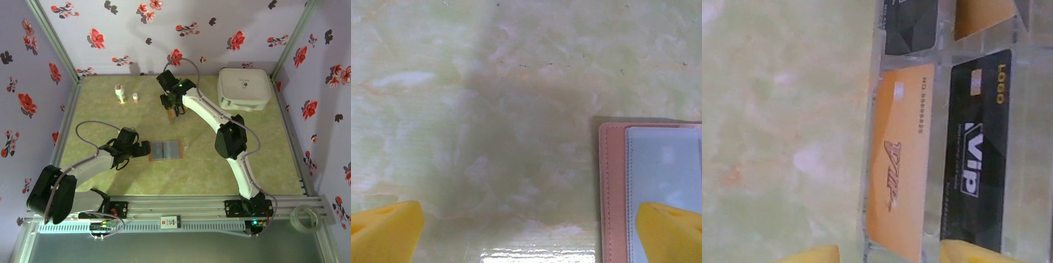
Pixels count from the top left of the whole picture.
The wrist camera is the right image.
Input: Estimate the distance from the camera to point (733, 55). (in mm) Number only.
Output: 230
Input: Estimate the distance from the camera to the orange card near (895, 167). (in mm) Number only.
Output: 204
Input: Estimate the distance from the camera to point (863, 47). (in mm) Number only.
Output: 231
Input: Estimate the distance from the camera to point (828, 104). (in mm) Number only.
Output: 230
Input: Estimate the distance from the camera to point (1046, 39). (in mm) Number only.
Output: 160
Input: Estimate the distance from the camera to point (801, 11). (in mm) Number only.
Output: 230
